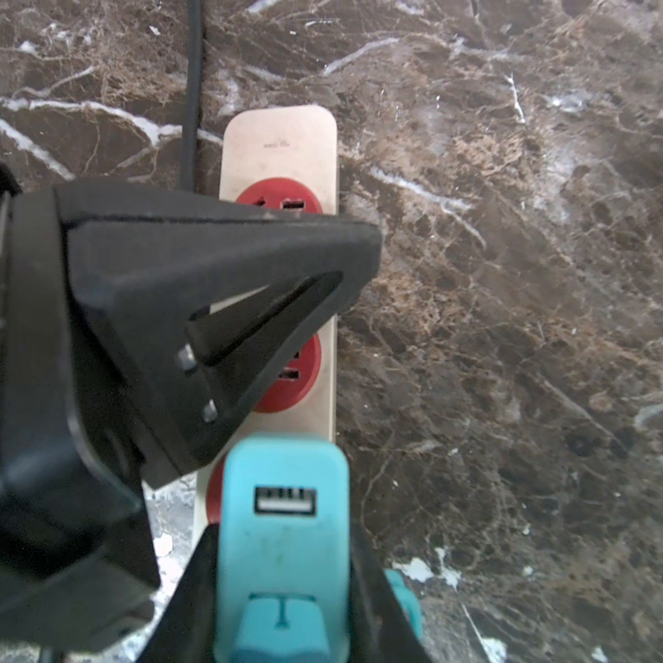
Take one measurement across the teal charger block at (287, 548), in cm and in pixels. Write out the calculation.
Actual size ≈ 2.5 cm
Edges: (219, 548), (348, 548)
Size in the image = 348 − 219 = 129 px
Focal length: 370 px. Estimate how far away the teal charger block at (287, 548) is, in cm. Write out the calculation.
Distance from the camera = focal length × actual size / size in the image = 370 × 2.5 / 129 = 7.2 cm
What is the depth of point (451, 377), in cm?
15.4
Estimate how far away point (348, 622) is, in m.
0.07
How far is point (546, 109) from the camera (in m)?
0.17
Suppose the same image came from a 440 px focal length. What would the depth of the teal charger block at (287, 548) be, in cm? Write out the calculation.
Distance from the camera = focal length × actual size / size in the image = 440 × 2.5 / 129 = 8.5 cm
